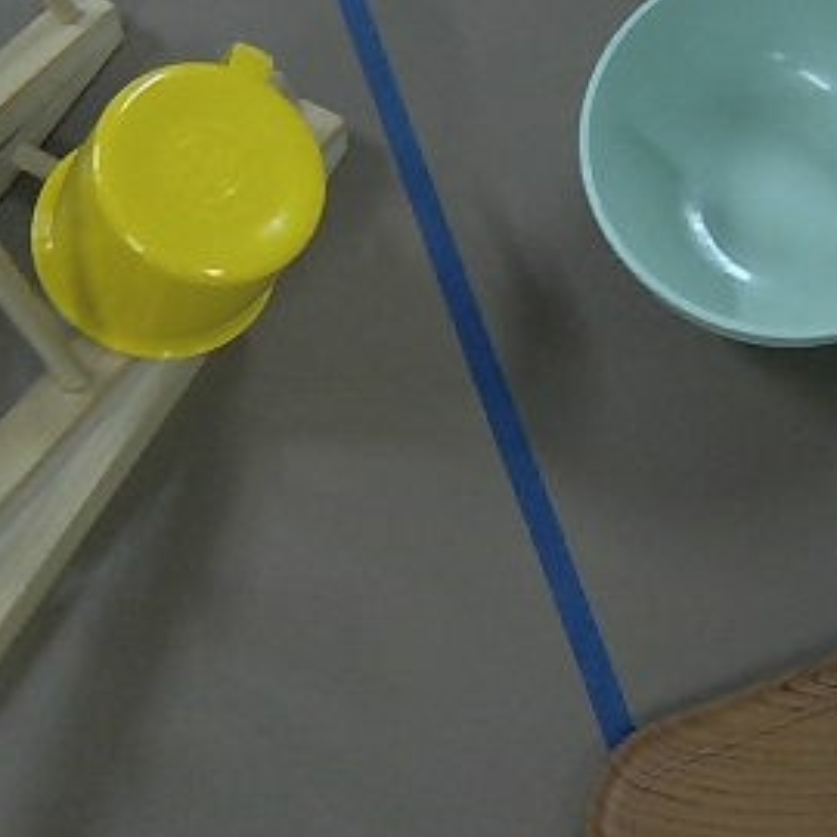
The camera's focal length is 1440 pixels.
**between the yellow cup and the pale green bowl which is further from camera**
the pale green bowl

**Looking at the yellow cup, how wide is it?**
about 63 mm

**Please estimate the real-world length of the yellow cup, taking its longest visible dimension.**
about 97 mm

